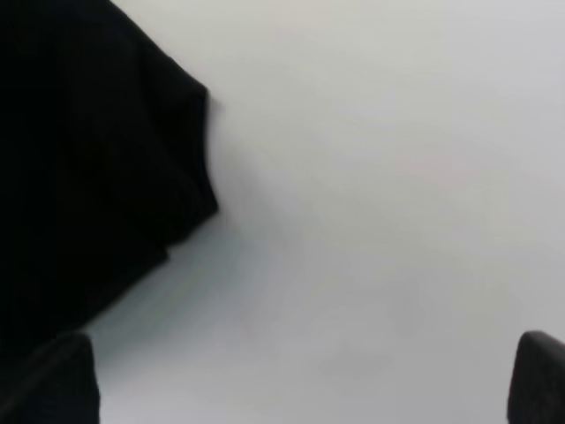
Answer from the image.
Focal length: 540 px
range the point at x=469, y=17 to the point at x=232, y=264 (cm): 17.1
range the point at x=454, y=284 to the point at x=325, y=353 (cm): 7.5
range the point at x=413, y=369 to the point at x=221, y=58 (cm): 17.9
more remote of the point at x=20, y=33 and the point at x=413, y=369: point at x=413, y=369
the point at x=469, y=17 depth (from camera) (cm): 27.3
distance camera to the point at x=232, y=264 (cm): 25.6
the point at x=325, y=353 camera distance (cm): 26.3
